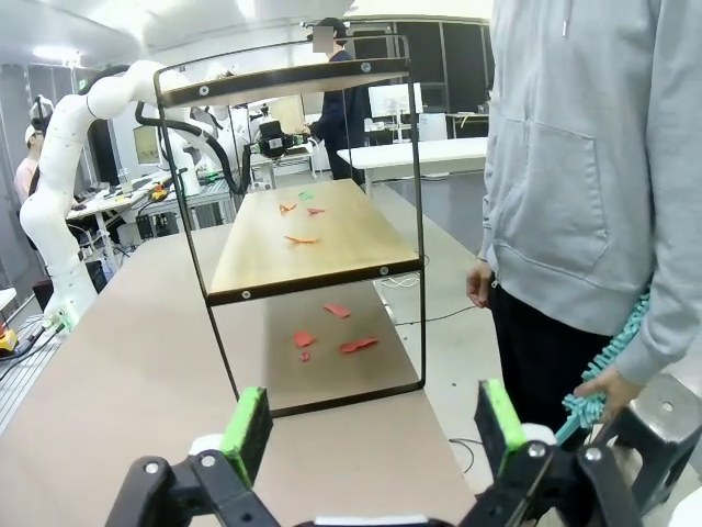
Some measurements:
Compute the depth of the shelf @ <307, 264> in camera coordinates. 37.9 cm
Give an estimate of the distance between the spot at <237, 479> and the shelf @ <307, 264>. 29.4 cm
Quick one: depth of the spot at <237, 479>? 9.1 cm
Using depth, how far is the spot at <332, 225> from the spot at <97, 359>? 47.8 cm
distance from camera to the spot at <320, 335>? 55.3 cm
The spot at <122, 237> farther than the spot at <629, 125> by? 226.2 cm
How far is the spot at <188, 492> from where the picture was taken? 9.3 cm
